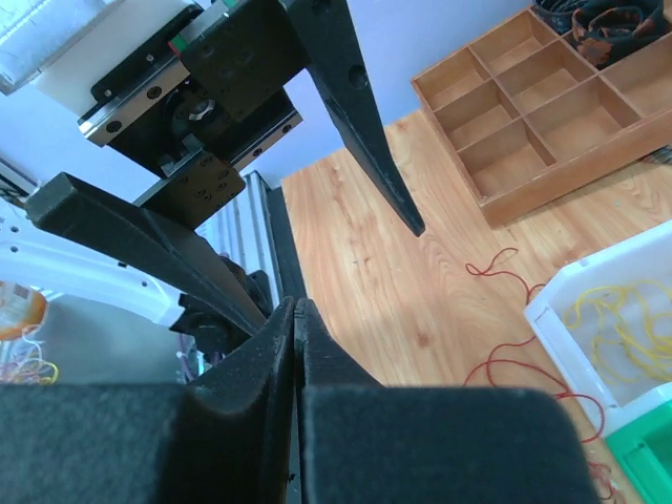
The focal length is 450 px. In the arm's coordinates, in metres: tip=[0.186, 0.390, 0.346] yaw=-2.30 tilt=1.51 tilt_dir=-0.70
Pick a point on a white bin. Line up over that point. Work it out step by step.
White bin: pixel (653, 256)
Spot straight below the gripper: (461, 481)
Offset right in the picture ≈ 0.195 m
Offset up in the picture ≈ 0.147 m
Picture right, in the arm's axes = (cos(yaw), sin(yaw)) = (cos(-2.30), sin(-2.30)) = (-0.666, -0.746)
Picture up, in the arm's axes = (-sin(yaw), cos(yaw)) = (0.746, -0.666)
Move = offset right × picture right + offset up × picture up = 0.195 × (-0.666, -0.746) + 0.147 × (0.746, -0.666) = (-0.020, -0.243) m
Goal = tip + move = (0.186, 0.390) + (-0.020, -0.243) = (0.166, 0.147) m
Length of the move = √((-0.020)² + (-0.243)²) = 0.244 m
Lined up already (within 0.02 m)? 0.244 ≥ 0.02, so no
